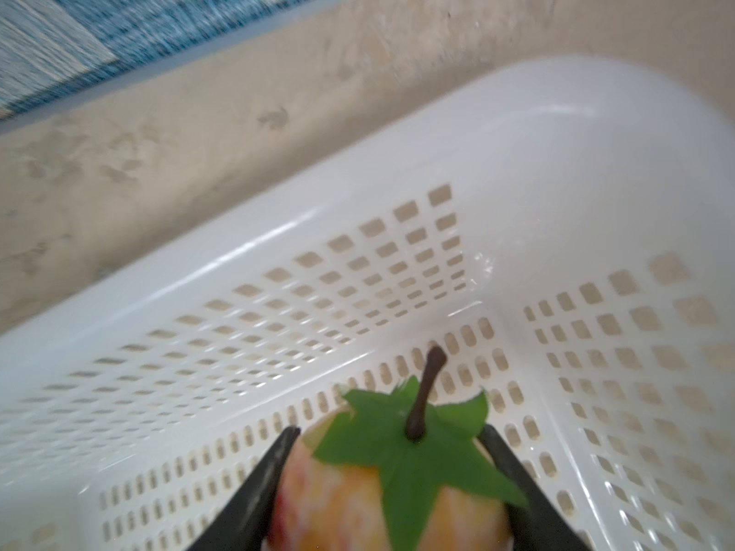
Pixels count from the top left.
Q1. If you stretched a string from the spot at [177, 490] straight to the spot at [200, 278], how long would it be? Answer in a sentence.
A1. The distance of the spot at [177, 490] from the spot at [200, 278] is about 173 millimetres.

Q2. Where along the depth axis is the spot at [87, 347], counting from the camera? Answer in a sentence.
A2. From the viewpoint of this photo, the spot at [87, 347] is 97 millimetres away.

Q3. How far is the spot at [495, 523] away from the spot at [234, 45]? Answer in a sentence.
A3. In the real scene, the spot at [495, 523] and the spot at [234, 45] are separated by 305 millimetres, point to point.

